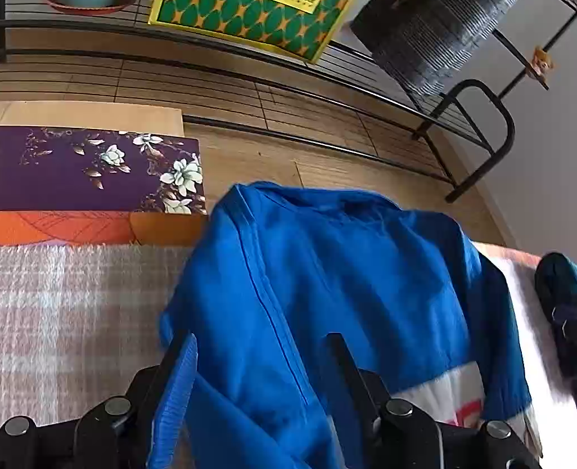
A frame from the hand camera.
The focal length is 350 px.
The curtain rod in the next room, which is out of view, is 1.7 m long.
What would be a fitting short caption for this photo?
Gripper above a blue garment
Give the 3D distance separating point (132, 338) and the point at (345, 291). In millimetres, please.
157
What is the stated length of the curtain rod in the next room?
1.7 m
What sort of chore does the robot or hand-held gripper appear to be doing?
Handling or folding clothes
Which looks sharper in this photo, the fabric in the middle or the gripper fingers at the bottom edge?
The fabric in the middle looks sharper, while the gripper fingers are somewhat blurred.
